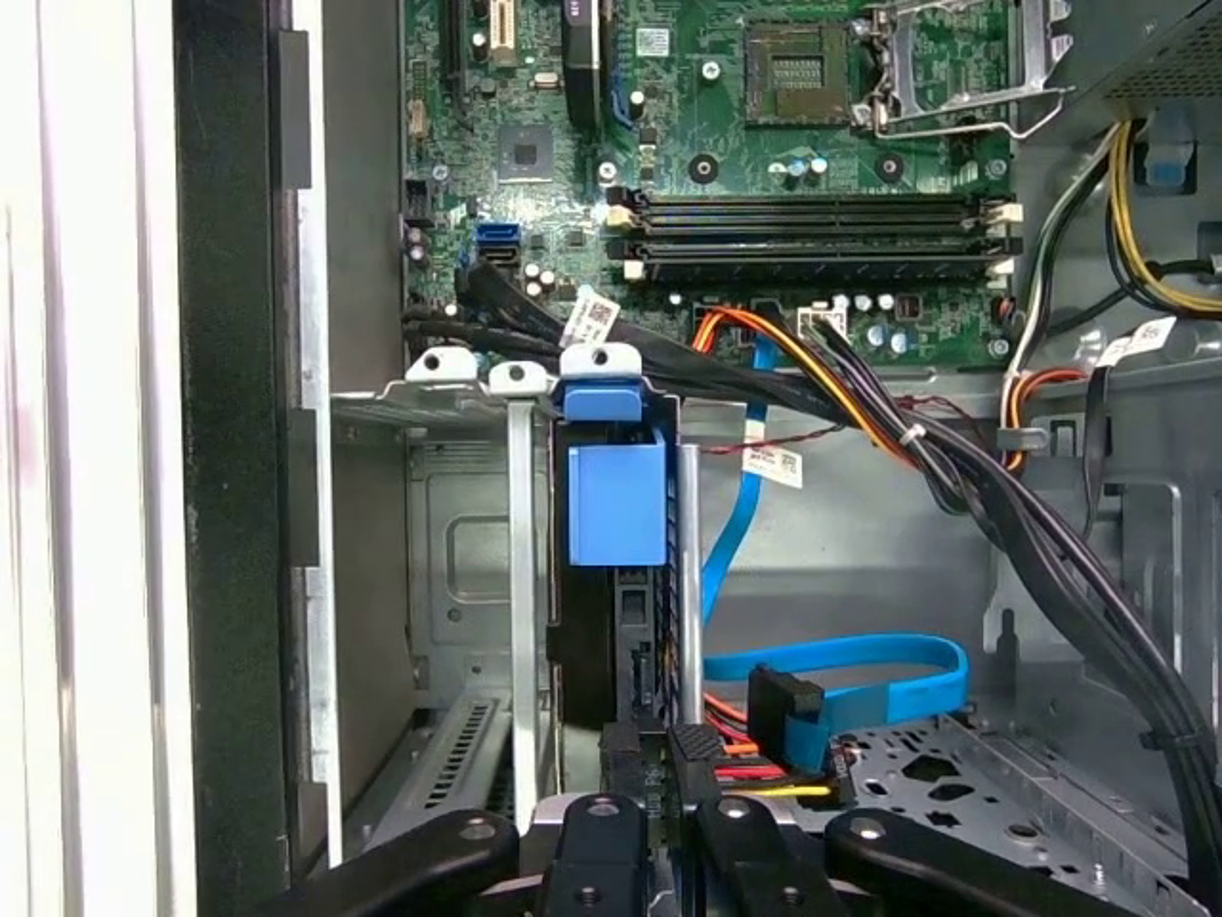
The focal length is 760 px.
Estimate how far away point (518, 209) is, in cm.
30.3
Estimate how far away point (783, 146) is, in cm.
30.4
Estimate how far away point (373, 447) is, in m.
0.26
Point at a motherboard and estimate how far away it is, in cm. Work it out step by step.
Position in the image: (669, 157)
Endpoints: (403, 184), (1009, 184)
Size in pixels = 1009 - 403 = 606 px
Actual size ≈ 24.3 cm
Depth = focal length · actual size / size in pixels = 760 · 24.3 / 606 = 30.5 cm
